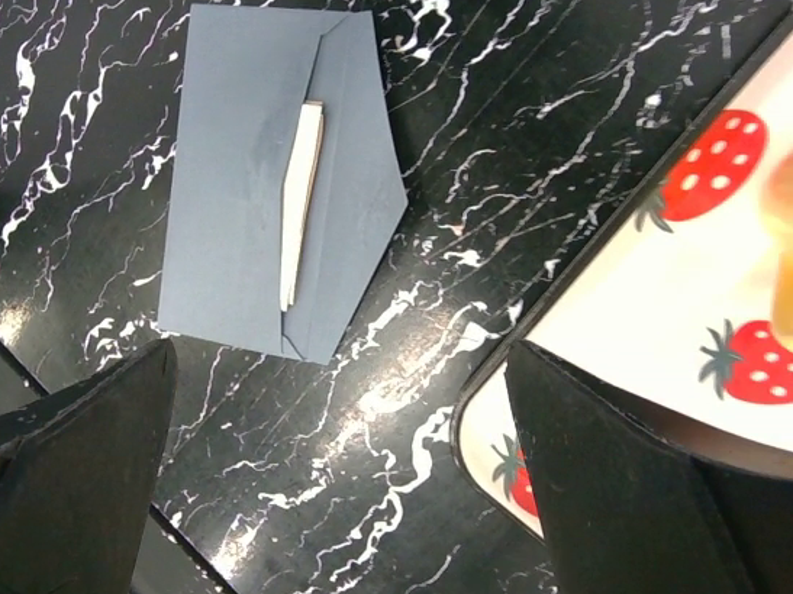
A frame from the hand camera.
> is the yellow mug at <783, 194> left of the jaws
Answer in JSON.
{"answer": false}
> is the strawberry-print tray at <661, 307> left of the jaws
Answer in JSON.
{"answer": false}
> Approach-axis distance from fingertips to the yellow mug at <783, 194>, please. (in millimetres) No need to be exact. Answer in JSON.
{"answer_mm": 119}
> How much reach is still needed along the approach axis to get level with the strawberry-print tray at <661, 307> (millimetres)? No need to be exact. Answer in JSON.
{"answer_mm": 108}
